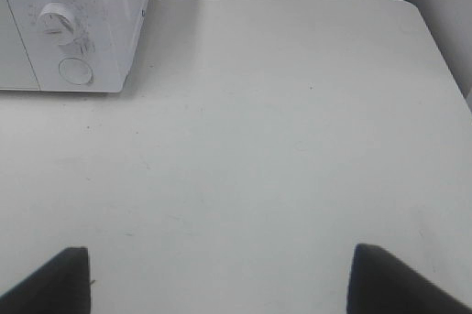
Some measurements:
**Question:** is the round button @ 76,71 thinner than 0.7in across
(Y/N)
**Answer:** N.

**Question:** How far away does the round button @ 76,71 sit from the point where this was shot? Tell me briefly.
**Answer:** The range from the camera to the round button @ 76,71 is 0.503m.

